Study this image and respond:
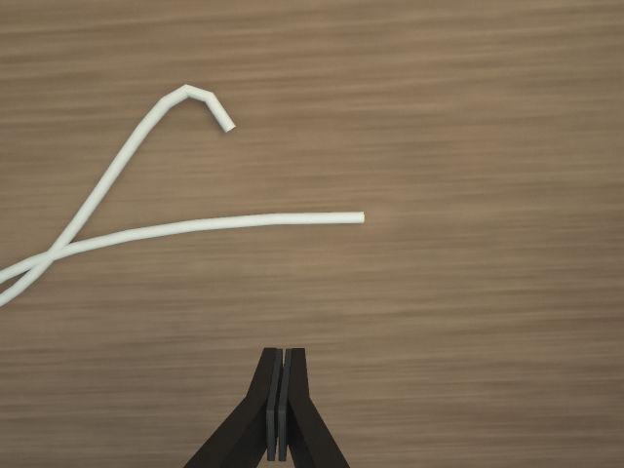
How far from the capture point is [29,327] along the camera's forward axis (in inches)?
10.21

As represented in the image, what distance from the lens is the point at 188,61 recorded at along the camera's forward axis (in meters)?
0.212

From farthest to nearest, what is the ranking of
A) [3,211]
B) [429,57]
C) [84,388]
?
[84,388] > [3,211] > [429,57]

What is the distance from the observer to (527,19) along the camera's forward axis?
0.206 metres

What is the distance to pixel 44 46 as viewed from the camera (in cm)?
21.0

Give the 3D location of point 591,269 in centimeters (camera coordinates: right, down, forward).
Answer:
(15.9, 2.0, 24.8)

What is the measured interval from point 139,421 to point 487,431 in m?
0.226

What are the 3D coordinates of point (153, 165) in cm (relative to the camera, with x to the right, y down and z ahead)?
(-8.3, -3.6, 22.8)

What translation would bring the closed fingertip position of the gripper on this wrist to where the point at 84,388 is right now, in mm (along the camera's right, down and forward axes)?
(-134, 53, 133)

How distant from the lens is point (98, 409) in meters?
0.279

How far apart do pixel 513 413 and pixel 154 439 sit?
0.234 metres

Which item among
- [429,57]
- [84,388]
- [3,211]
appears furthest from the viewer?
[84,388]

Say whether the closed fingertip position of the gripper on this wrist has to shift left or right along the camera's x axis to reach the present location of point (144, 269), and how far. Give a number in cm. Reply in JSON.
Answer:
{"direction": "left", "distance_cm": 8.6}

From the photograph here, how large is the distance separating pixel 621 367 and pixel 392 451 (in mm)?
153

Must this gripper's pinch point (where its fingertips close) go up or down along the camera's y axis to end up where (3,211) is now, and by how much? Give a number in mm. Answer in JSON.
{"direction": "up", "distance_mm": 56}

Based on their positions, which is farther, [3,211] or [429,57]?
[3,211]

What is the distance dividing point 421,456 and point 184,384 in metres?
0.164

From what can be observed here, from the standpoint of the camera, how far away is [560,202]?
0.771ft

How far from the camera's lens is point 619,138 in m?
0.224

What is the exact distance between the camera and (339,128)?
0.729 feet

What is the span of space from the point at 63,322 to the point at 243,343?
0.349 ft

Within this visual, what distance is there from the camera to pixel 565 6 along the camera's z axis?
0.204 metres

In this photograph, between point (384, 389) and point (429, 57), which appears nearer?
point (429, 57)

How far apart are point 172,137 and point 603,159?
0.224 m

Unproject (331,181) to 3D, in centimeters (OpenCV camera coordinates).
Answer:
(1.1, -2.8, 23.1)

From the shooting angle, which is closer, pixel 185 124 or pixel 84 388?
pixel 185 124

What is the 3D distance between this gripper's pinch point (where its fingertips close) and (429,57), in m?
0.161
